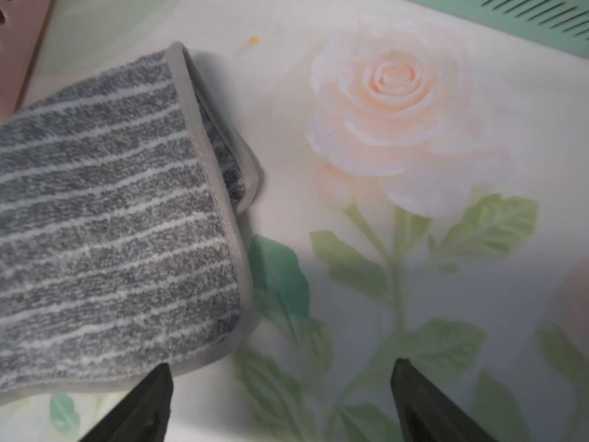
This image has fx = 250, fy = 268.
Input: What move do the gripper fingers need, in their own frame, to reach the cloth located at x=84, y=271, in cm? Digits only. Positive means right and down and forward.
Output: -9.0, -1.8, 3.3
